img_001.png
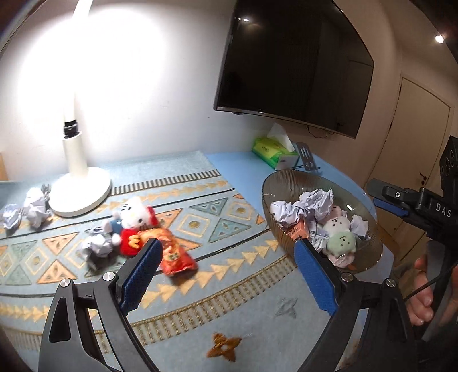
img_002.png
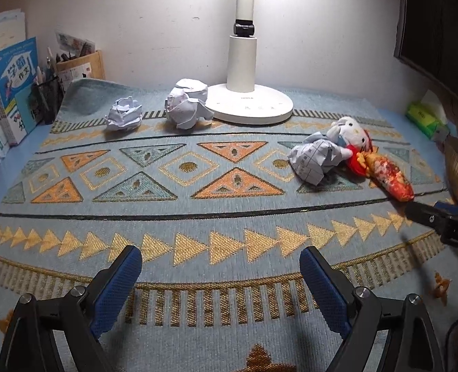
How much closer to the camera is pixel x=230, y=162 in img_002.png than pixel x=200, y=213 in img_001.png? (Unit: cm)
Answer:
9.0 cm
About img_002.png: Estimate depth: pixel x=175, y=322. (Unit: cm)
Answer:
10.7 cm
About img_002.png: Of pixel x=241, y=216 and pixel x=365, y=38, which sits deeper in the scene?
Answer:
pixel x=365, y=38
